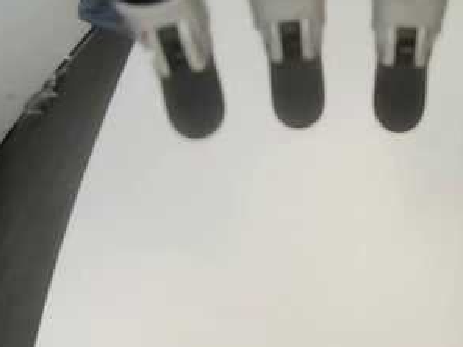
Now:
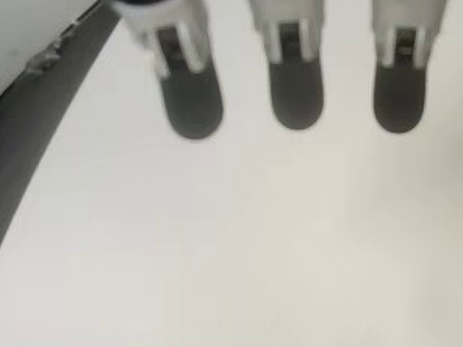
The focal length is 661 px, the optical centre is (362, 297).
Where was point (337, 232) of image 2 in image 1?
[446, 325]
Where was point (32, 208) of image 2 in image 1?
[68, 282]
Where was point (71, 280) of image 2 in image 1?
out of view
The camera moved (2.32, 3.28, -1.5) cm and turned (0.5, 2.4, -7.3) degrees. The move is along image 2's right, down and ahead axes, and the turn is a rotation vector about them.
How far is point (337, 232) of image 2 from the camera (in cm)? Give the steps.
Match in image 1: (446, 325)
Lens distortion: small
With the camera's turn undone = (446, 325) rotated by (-0.5, -2.4, 7.3) degrees = (414, 339)
Parallax in y = 339 - 232 = 107 px
Pixels from centre = 339 - 297 = 42 px
Depth = (focal length * move down - pixels from centre * move ahead) / parallax = (661 * 3.28 - 42 * (-1.5)) / 107 = (2168.08 - (-63)) / 107 = 2231.08 / 107 = 20.9 cm
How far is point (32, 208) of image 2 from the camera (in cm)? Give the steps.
Match in image 1: (68, 282)
Lens distortion: too large to triangulate
Depth by eye: about 45.7 cm
